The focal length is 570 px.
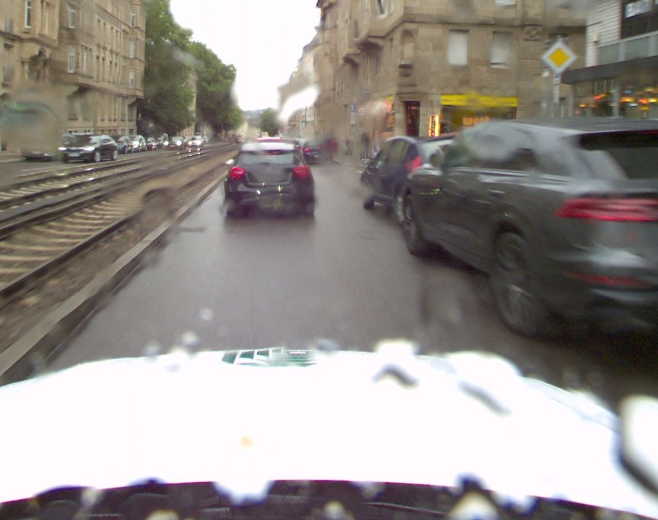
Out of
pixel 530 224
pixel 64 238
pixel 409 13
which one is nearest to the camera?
pixel 530 224

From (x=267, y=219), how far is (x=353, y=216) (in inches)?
63.1

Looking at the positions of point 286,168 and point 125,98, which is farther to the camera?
point 125,98

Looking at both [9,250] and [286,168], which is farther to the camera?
[286,168]

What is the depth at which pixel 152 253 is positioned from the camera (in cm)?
723

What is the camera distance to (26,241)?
791 centimetres

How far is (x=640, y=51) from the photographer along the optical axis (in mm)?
10959

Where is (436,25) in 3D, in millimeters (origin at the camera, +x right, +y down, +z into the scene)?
(5402, -11601, 27635)

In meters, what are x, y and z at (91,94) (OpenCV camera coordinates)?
(-21.70, -14.57, 47.81)

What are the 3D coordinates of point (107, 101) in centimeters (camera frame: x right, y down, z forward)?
(-2237, -1545, 5321)

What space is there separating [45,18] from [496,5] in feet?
94.4

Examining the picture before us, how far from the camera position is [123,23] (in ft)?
185

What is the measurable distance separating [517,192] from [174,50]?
77.7 m

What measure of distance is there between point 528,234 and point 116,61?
59.9 metres

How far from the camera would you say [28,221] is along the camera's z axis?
29.3 feet

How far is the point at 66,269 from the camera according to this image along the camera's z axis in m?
6.36

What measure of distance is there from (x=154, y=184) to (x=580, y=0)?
12.7m

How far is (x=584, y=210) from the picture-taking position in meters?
3.97

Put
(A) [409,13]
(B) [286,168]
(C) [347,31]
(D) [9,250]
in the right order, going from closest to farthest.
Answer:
(D) [9,250], (B) [286,168], (A) [409,13], (C) [347,31]

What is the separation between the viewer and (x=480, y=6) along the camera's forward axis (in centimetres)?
2764

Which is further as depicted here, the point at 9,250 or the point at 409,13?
the point at 409,13

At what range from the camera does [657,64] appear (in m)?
9.91

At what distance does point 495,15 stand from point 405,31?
442cm
